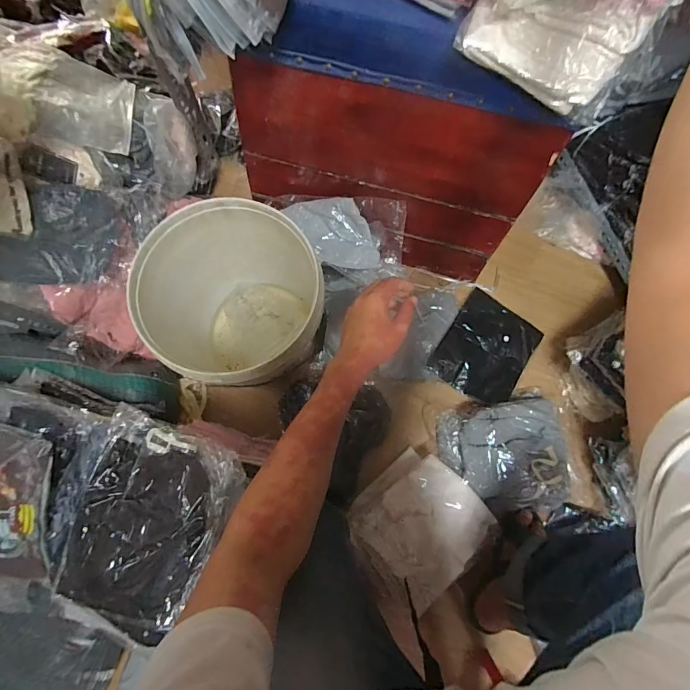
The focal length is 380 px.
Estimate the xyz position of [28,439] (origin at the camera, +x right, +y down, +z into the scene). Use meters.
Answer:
(-0.435, 0.129, 0.515)

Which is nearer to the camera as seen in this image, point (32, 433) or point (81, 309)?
point (32, 433)

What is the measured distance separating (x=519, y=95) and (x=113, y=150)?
731mm

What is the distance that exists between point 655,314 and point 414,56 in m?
0.524

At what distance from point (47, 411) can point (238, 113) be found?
0.621m

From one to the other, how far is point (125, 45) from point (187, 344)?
0.814 m

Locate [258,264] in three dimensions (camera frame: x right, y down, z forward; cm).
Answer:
(-18.9, -17.8, 82.8)

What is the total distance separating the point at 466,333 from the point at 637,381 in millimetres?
701

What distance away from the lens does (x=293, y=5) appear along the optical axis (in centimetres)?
51.1

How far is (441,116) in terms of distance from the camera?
2.124ft

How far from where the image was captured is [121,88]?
31.98 inches

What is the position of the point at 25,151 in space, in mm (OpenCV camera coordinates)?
(-606, -368, 710)

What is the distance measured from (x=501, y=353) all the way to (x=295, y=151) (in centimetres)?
66.0

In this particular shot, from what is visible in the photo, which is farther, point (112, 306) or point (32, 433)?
point (112, 306)

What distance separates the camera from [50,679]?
2.146 ft

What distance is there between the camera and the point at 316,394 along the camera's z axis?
0.465 metres

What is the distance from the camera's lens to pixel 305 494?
406mm

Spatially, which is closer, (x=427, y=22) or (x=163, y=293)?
(x=427, y=22)

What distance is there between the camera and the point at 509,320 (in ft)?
3.163

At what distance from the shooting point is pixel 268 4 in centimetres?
48.0

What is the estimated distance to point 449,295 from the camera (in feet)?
3.163
